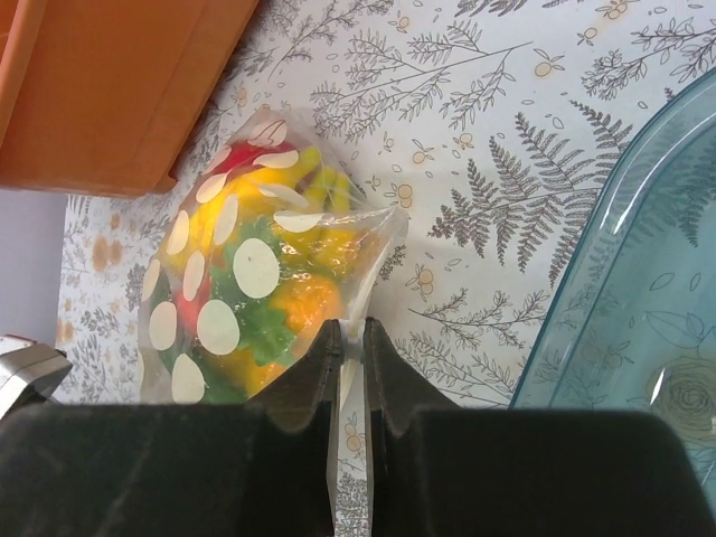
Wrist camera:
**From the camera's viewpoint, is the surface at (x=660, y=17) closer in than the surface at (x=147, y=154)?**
yes

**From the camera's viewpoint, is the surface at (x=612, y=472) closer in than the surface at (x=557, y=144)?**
yes

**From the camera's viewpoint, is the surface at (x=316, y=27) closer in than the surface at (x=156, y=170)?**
yes

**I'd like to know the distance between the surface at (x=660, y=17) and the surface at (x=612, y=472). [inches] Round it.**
11

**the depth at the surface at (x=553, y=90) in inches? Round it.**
10

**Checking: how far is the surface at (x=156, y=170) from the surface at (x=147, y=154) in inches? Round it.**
1

